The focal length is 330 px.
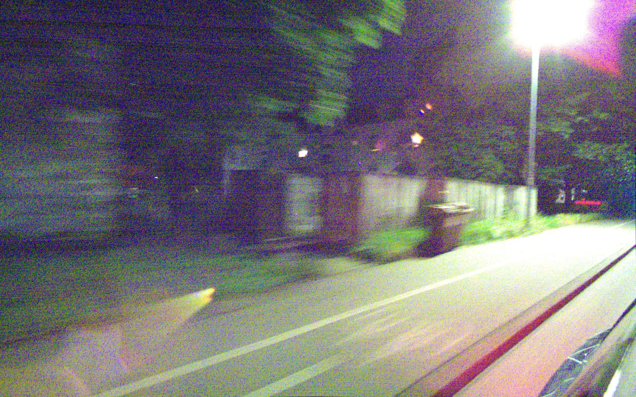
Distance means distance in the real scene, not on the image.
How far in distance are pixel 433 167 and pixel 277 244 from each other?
1791cm

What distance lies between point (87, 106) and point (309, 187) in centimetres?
641

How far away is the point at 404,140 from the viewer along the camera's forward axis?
25.5 metres

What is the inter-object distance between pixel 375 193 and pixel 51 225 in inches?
323

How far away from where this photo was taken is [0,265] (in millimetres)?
5553

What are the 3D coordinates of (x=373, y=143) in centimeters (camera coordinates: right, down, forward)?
(501, -415, 2758)

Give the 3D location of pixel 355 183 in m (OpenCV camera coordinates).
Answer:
(1.01, -0.27, 7.89)

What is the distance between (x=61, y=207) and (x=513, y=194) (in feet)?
60.1

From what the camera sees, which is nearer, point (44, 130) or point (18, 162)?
point (44, 130)

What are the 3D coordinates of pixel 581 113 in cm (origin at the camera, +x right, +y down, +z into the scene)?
(1656, -483, 2034)

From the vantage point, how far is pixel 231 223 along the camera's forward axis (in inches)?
410

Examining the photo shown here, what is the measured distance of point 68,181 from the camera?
8.54 meters

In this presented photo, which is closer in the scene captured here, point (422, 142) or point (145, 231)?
point (145, 231)

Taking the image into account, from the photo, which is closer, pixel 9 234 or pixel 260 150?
pixel 9 234

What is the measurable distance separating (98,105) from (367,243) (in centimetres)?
738

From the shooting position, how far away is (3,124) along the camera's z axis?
7.65 meters

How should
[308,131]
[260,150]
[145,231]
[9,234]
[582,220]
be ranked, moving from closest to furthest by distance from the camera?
[9,234]
[145,231]
[582,220]
[308,131]
[260,150]

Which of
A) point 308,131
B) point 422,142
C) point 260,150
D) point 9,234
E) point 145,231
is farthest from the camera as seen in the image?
point 260,150

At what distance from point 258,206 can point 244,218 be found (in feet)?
2.48

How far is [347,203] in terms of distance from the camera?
8.08 metres

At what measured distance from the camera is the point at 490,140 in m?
20.3

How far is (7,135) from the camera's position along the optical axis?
7699mm

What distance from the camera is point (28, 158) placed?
7975mm
